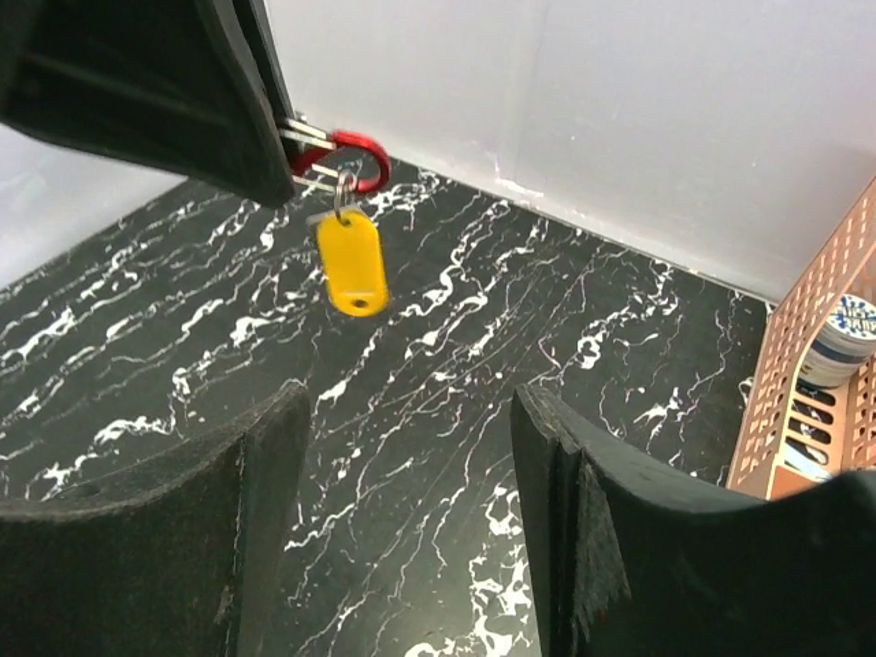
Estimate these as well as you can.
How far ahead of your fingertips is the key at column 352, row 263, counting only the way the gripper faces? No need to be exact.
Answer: About 0.06 metres.
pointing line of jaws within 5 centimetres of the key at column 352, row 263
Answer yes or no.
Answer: Yes.
